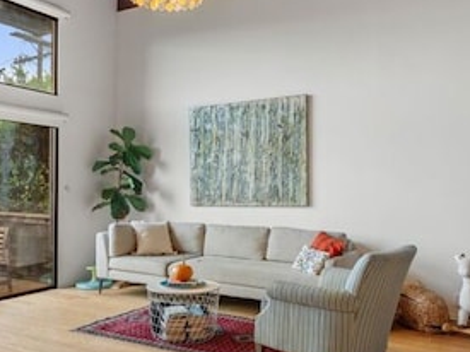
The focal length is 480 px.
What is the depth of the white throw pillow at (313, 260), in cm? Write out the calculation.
Edges: (297, 253), (325, 267)
Actual size ≈ 29.9 cm
Size in pixels = √((325 - 297)² + (267 - 253)²) = 31 px
Depth = focal length × actual size / size in pixels = 480 × 29.9 / 31 = 463.0 cm
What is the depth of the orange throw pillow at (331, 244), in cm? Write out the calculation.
Edges: (311, 242), (347, 248)
Actual size ≈ 36.9 cm
Size in pixels = √((347 - 311)² + (248 - 242)²) = 36 px
Depth = focal length × actual size / size in pixels = 480 × 36.9 / 36 = 492.0 cm
